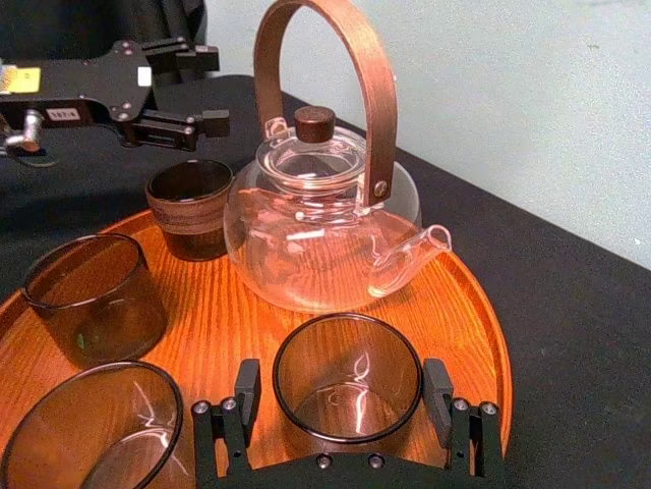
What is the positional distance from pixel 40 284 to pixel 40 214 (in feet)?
0.683

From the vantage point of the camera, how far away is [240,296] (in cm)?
29.7

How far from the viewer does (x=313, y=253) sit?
0.246 meters

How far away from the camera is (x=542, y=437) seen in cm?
21.0

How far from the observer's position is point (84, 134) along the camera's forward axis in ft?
1.865

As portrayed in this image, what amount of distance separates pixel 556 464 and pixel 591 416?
0.039 m

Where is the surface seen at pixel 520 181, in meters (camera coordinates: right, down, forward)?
(0.181, -0.065, 0.375)

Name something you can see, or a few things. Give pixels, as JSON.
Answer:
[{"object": "glass", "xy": [349, 392]}]

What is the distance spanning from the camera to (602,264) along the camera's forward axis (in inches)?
12.36

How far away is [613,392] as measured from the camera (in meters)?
0.229

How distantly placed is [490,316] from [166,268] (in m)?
0.248

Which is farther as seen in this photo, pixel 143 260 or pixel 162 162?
pixel 162 162

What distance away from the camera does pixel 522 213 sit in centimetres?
37.3

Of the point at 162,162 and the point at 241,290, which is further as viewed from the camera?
the point at 162,162

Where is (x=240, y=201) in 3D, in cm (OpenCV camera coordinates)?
(-6.0, -3.4, 27.4)

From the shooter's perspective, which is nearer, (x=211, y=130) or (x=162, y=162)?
(x=211, y=130)

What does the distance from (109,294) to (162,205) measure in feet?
0.310

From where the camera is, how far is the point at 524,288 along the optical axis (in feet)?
0.975
